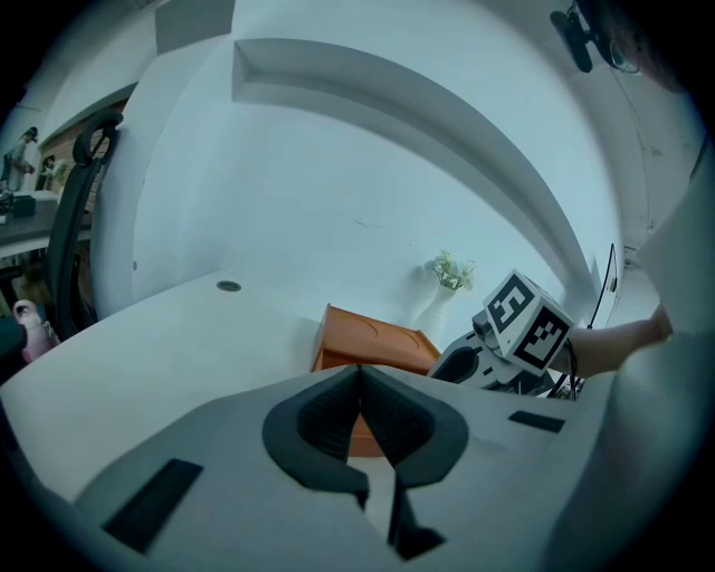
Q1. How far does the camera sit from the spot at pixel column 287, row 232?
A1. 49.7cm

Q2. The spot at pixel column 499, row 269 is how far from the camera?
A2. 63.3cm

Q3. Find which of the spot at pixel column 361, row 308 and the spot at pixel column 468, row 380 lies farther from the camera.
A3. the spot at pixel column 361, row 308

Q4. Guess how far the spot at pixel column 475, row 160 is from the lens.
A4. 49.6cm

